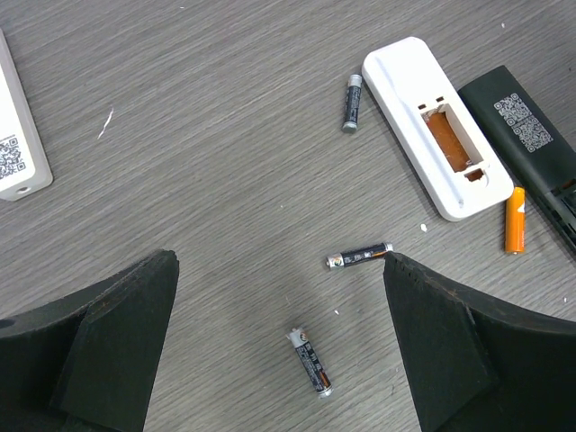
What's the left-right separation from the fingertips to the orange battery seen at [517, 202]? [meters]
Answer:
0.151 m right, more or less.
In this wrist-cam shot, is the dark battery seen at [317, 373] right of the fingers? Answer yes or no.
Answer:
yes
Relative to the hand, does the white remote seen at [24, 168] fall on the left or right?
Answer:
Left, I think.
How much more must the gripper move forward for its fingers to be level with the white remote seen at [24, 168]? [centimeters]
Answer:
Still 9.3 cm.
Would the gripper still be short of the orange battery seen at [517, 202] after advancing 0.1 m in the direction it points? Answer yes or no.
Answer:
no
